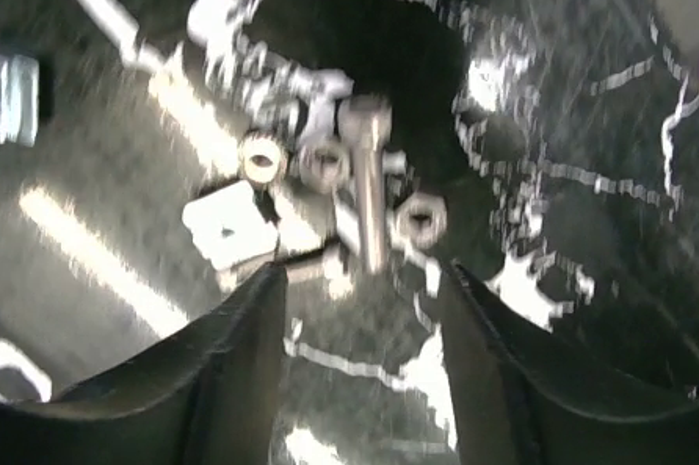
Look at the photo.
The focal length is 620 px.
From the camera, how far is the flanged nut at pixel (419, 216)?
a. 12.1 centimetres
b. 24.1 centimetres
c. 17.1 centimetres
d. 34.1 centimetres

c

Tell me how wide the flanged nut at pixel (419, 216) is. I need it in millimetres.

16 millimetres

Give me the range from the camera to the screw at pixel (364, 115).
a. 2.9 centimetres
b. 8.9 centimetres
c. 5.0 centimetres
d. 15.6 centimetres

d

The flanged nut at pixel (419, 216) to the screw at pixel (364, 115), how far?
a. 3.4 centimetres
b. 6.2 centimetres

a

